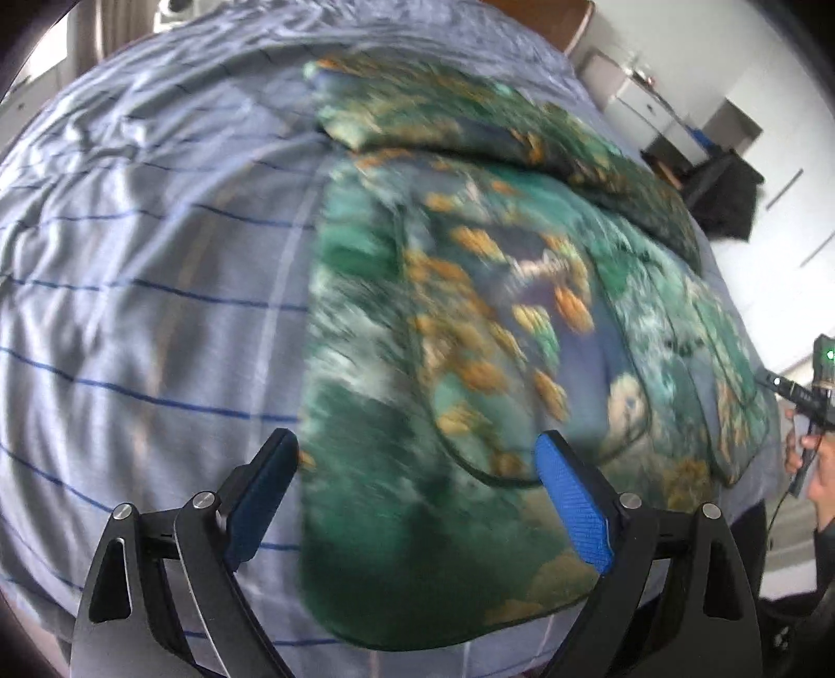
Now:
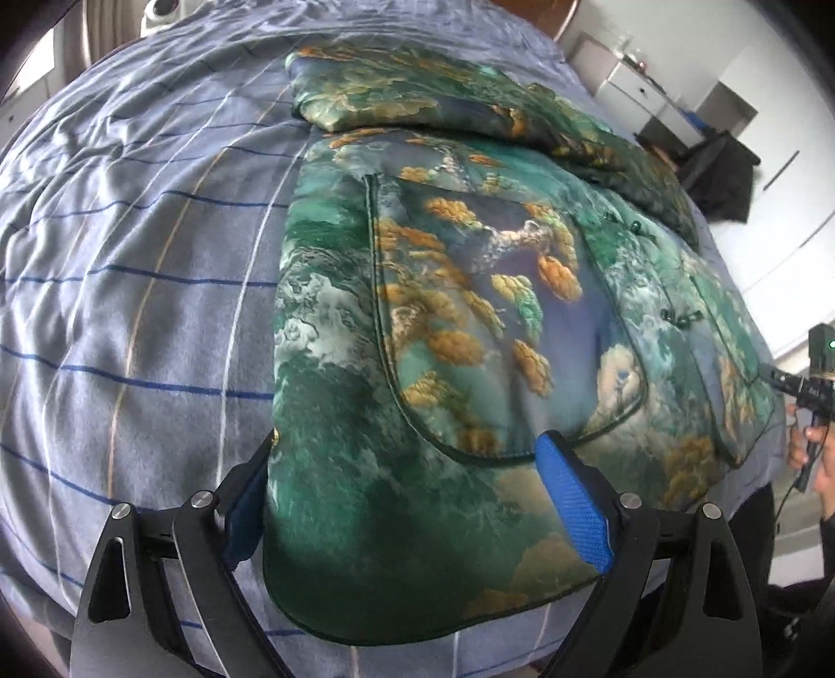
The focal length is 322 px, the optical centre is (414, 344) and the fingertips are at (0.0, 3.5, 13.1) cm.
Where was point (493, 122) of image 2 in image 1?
[513, 148]
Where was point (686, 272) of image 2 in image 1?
[689, 298]
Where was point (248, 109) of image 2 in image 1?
[270, 120]
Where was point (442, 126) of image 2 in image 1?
[464, 150]
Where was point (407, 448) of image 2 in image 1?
[441, 474]
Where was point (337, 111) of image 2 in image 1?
[363, 131]
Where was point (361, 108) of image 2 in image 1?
[387, 129]
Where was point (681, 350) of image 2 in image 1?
[682, 378]
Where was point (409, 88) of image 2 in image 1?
[432, 110]
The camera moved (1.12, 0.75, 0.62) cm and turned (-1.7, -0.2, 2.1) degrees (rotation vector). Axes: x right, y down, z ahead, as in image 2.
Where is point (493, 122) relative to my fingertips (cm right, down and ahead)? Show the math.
Same point in image 1: (513, 148)
Lens distortion: too large to triangulate
Estimated depth ≈ 21.5 cm
Right of the camera ≈ 6.5 cm
Down from the camera ≈ -18.5 cm
From the fingertips = (right, down, depth) - fingertips = (6.5, -18.5, 21.5) - (0.0, 3.5, 13.1) = (6.5, -22.0, 8.4) cm
Would closing now pinch that exact spot? no
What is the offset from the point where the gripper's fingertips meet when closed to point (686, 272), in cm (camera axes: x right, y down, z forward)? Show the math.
Same point in image 1: (689, 298)
Lens distortion: too large to triangulate
Estimated depth ≈ 20.1 cm
Right of the camera ≈ 23.7 cm
Down from the camera ≈ -6.3 cm
From the fingertips = (right, down, depth) - fingertips = (23.7, -6.3, 20.1) - (0.0, 3.5, 13.1) = (23.7, -9.8, 7.0) cm
Would closing now pinch that exact spot? no
